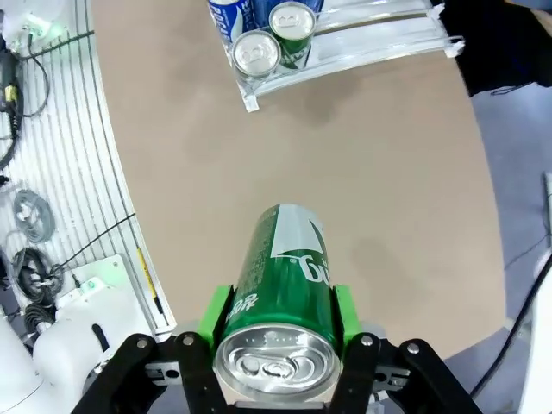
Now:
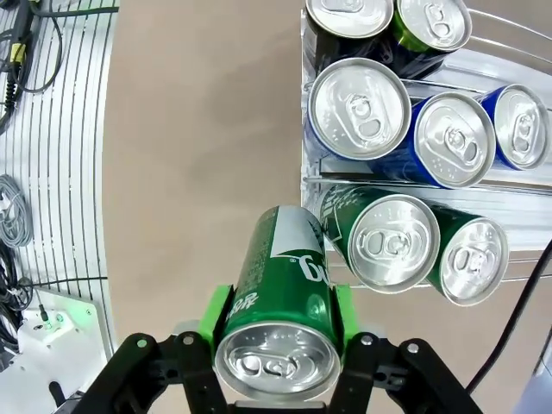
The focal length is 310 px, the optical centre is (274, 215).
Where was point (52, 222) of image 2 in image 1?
[69, 204]
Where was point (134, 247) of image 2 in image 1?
[140, 150]
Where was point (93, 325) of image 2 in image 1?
[122, 277]
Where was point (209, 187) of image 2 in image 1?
[178, 91]
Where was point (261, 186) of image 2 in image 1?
[208, 77]
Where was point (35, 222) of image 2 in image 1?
[55, 213]
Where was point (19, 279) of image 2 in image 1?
[49, 271]
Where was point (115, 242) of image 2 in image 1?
[125, 154]
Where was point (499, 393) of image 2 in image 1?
[464, 178]
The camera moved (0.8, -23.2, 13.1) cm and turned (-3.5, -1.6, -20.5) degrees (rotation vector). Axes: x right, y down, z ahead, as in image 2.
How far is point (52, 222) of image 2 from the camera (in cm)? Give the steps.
In image 1: (69, 204)
Lens distortion: too large to triangulate
Estimated depth ≈ 47.2 cm
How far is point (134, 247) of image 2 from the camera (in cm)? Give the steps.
In image 1: (140, 150)
Lens distortion: too large to triangulate
Estimated depth ≈ 31.8 cm
